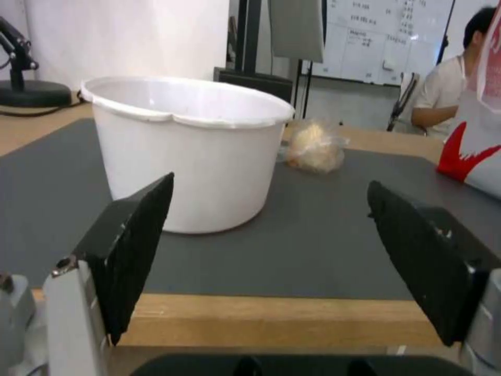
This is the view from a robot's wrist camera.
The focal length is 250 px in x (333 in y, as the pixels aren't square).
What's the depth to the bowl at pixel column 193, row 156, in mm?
Roughly 208 millimeters.
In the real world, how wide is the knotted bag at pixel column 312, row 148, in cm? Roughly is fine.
9 centimeters, roughly.
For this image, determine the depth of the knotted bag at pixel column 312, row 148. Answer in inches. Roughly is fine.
It's 16 inches away.
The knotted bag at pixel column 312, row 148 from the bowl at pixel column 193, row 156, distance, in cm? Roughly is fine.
That's roughly 25 centimeters.
